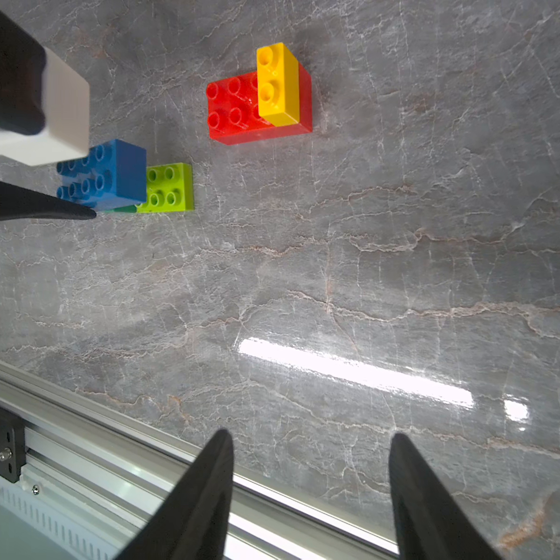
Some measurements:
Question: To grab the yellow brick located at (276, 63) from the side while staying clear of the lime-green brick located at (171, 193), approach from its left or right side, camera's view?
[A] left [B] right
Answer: [B]

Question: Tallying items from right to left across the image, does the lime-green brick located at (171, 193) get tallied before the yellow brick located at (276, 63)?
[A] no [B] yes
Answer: [A]

